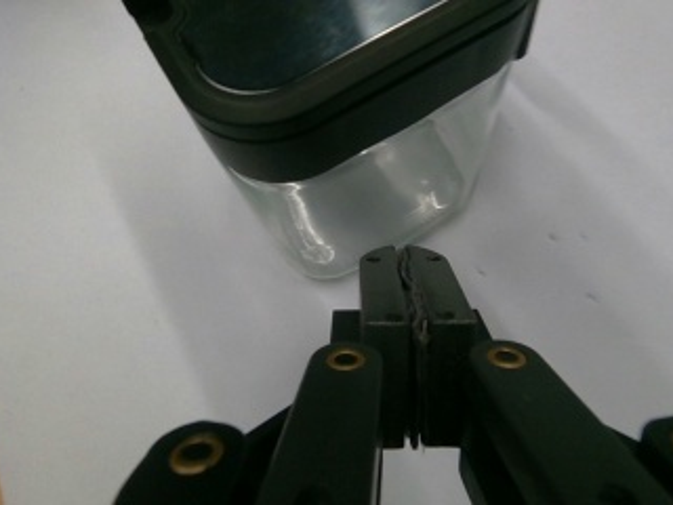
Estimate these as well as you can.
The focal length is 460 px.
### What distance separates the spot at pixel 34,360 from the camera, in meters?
0.155

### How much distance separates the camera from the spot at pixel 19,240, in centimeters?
17.3

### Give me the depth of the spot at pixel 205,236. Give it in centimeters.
16.6

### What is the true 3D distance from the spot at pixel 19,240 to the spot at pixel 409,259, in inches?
5.9

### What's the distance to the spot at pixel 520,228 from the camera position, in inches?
6.0

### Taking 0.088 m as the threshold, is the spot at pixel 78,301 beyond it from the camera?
Yep.

